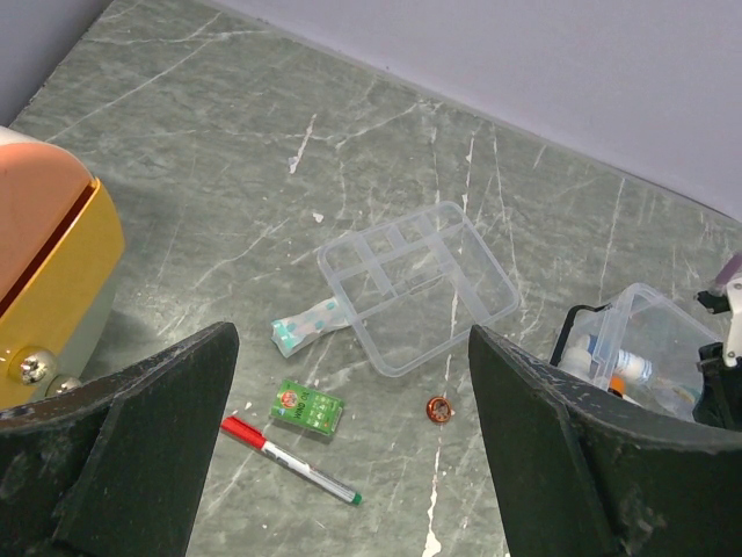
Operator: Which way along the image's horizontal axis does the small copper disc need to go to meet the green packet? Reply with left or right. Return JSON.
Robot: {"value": "left"}
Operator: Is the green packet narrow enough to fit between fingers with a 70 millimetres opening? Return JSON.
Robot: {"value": true}
